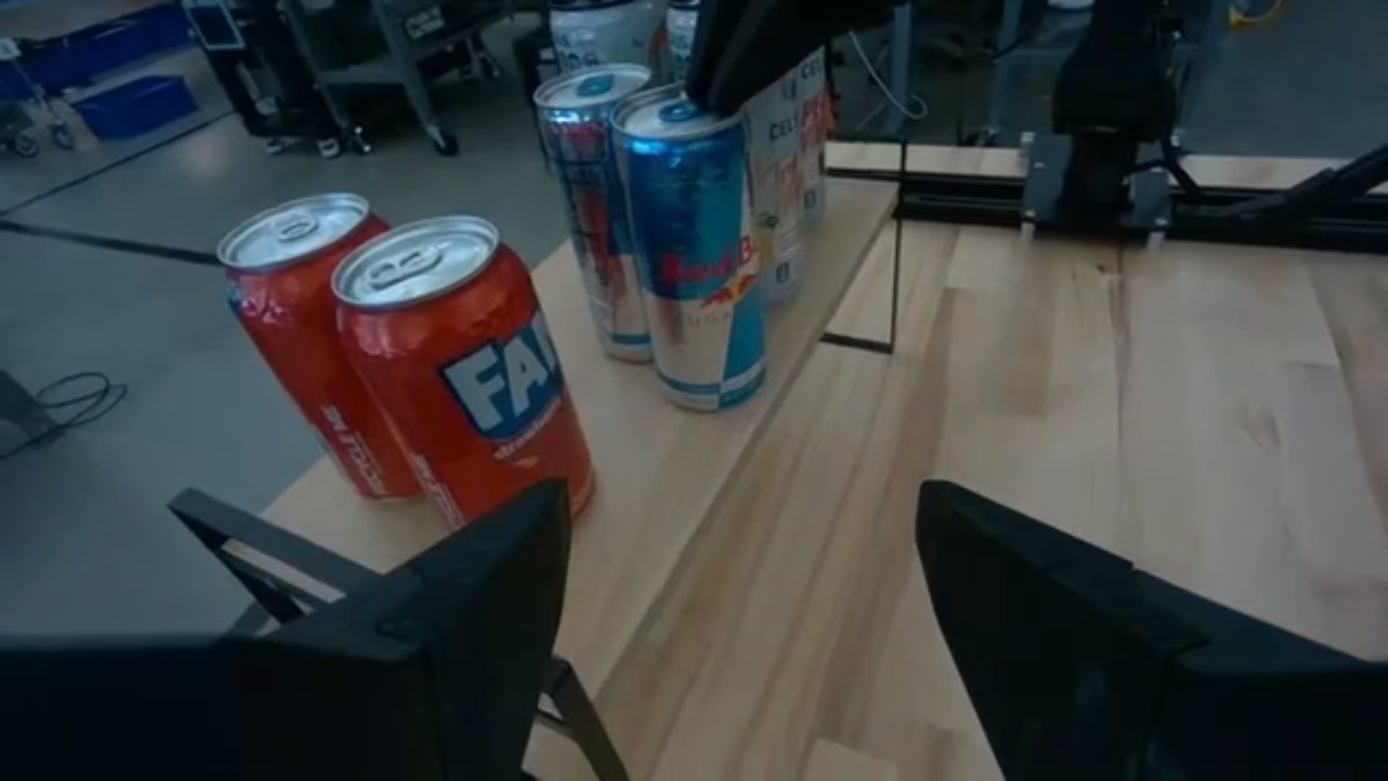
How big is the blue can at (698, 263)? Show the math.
True span: about 13.8 cm
Edge pixels: (672, 88), (721, 408)
Apparent span = sqrt((721 - 672)^2 + (408 - 88)^2) = 324 px
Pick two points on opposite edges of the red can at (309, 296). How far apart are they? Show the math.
True span: about 10.0 cm
Edge pixels: (297, 201), (329, 452)
Apparent span = sqrt((329 - 297)^2 + (452 - 201)^2) = 253 px
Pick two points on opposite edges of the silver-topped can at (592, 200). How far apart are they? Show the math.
True span: about 11.2 cm
Edge pixels: (592, 68), (592, 311)
Apparent span = 311 - 68 = 243 px
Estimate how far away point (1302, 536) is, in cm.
40.1
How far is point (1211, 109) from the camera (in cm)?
257.1
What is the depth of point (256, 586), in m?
0.312
